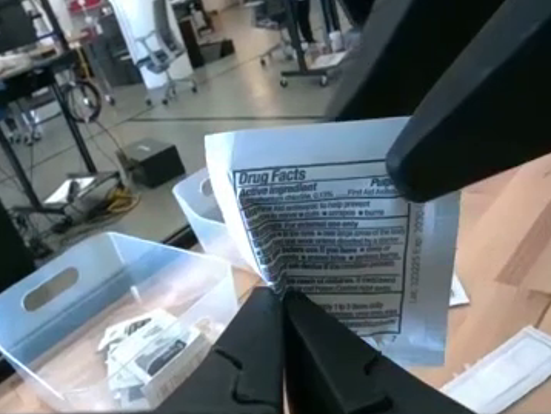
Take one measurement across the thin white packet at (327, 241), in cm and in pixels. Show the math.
True span ≈ 4.5 cm
Edges: (234, 241), (454, 241)
Span in pixels = 454 - 234 = 220 px
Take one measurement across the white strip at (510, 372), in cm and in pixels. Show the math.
True span ≈ 3.3 cm
Edges: (494, 349), (525, 393)
Span in pixels = √((525 - 494)² + (393 - 349)²) = 54 px
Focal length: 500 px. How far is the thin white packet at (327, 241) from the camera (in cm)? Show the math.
Distance = focal length × true span / span in pixels = 500 × 4.5 / 220 = 10.2 cm
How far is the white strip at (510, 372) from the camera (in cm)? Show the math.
Distance = focal length × true span / span in pixels = 500 × 3.3 / 54 = 30.6 cm
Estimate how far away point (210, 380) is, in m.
0.067
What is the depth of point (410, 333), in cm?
10.9
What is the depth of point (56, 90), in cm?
319.4
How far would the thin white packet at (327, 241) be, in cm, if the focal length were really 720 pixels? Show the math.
Distance = focal length × true span / span in pixels = 720 × 4.5 / 220 = 14.7 cm
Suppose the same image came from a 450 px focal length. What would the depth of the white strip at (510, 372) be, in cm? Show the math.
Distance = focal length × true span / span in pixels = 450 × 3.3 / 54 = 27.5 cm
